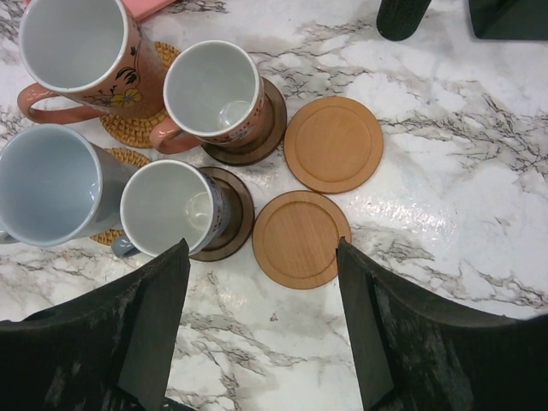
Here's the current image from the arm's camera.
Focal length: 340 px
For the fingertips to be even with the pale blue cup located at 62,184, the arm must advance 11.5cm.
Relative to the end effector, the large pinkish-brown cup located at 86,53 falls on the left.
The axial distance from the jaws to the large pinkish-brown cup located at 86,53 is 19.9cm.
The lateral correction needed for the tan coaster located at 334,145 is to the right.
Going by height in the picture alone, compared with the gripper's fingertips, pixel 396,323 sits lower.
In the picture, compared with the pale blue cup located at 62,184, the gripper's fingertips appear lower.
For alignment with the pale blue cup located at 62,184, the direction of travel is left.
